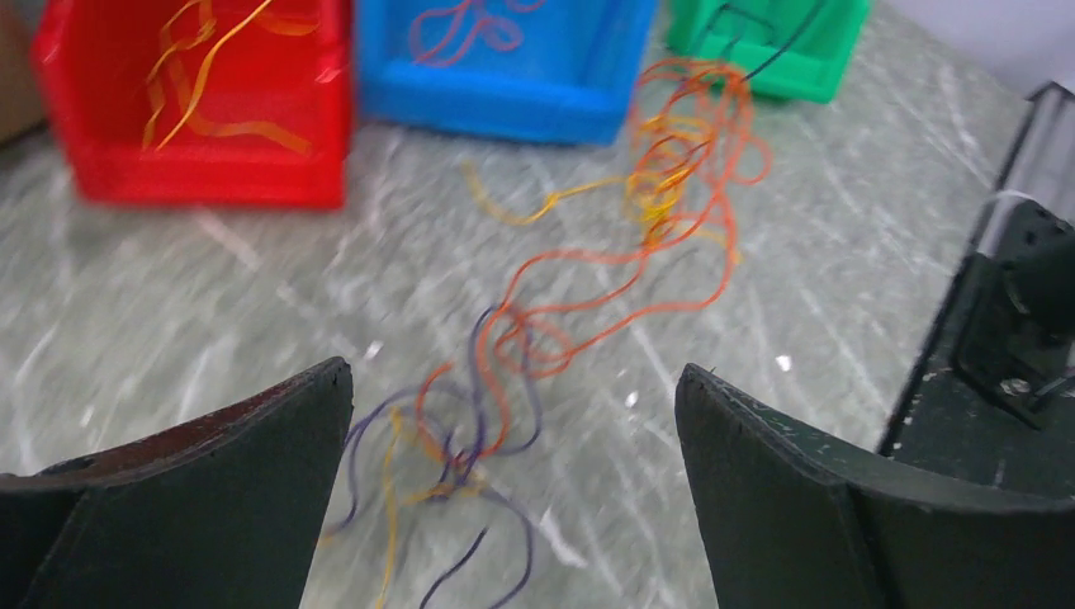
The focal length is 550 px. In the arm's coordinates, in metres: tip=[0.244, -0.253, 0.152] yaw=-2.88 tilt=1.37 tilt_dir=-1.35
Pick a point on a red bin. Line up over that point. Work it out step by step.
Red bin: pixel (195, 88)
Going straight down, the gripper lands at: (463, 469)
Gap right in the image ≈ -0.175 m
Gap up in the image ≈ 0.207 m
Image right, in the arm's axes = (cos(yaw), sin(yaw)) = (cos(-2.88), sin(-2.88)) = (-0.966, -0.259)
Image up, in the arm's axes = (-sin(yaw), cos(yaw)) = (0.259, -0.966)
Move = gap right * image right + gap up * image up = -0.175 * (-0.966, -0.259) + 0.207 * (0.259, -0.966) = (0.223, -0.155) m
Target = tip + move = (0.244, -0.253) + (0.223, -0.155) = (0.467, -0.408) m
Length of the move = sqrt(0.223^2 + (-0.155)^2) = 0.272 m
Lined up before the move (within 0.02 m)? 0.272 >= 0.02, so no
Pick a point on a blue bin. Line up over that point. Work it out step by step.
Blue bin: pixel (543, 91)
Going straight down, the gripper lands at: (463, 469)
Gap right in the image ≈ 0.024 m
Gap up in the image ≈ 0.198 m
Image right, in the arm's axes = (cos(yaw), sin(yaw)) = (cos(-2.88), sin(-2.88)) = (-0.966, -0.259)
Image up, in the arm's axes = (-sin(yaw), cos(yaw)) = (0.259, -0.966)
Move = gap right * image right + gap up * image up = 0.024 * (-0.966, -0.259) + 0.198 * (0.259, -0.966) = (0.028, -0.197) m
Target = tip + move = (0.244, -0.253) + (0.028, -0.197) = (0.272, -0.450) m
Length of the move = sqrt(0.028^2 + (-0.197)^2) = 0.199 m
Lined up before the move (within 0.02 m)? 0.199 >= 0.02, so no
